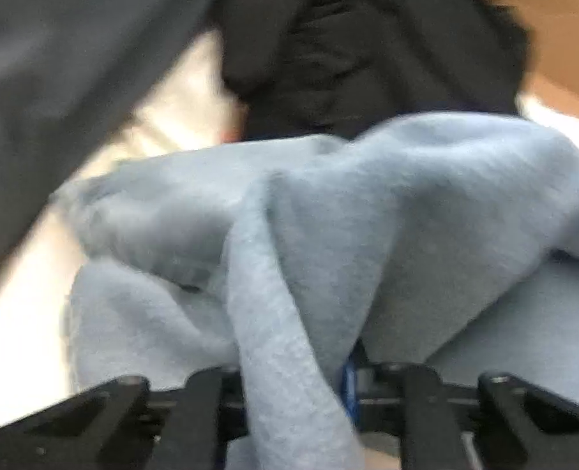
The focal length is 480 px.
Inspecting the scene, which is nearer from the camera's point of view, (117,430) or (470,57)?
(117,430)

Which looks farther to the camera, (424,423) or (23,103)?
(23,103)

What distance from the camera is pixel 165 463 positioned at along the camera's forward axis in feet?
0.224

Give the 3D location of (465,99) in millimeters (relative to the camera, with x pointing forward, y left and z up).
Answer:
(312, -125, 97)

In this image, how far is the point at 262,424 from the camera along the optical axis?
3.69 inches

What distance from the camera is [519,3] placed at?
1.831 ft

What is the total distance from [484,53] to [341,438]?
32.6 cm

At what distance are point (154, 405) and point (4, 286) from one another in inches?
6.33

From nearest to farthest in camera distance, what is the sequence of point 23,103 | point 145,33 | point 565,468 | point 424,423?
point 565,468, point 424,423, point 23,103, point 145,33

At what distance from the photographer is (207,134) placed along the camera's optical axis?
287 mm

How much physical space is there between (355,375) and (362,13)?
282mm

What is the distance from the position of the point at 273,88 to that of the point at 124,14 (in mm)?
110

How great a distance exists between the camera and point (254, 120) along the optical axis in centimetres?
28.8

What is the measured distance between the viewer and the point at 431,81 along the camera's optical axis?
31.6 cm

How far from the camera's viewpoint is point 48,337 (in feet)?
0.632

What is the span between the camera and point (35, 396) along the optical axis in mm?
175

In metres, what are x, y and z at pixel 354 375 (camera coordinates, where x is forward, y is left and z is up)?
(0.114, -0.016, -0.035)

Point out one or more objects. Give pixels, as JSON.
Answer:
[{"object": "jeans", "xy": [442, 231]}]
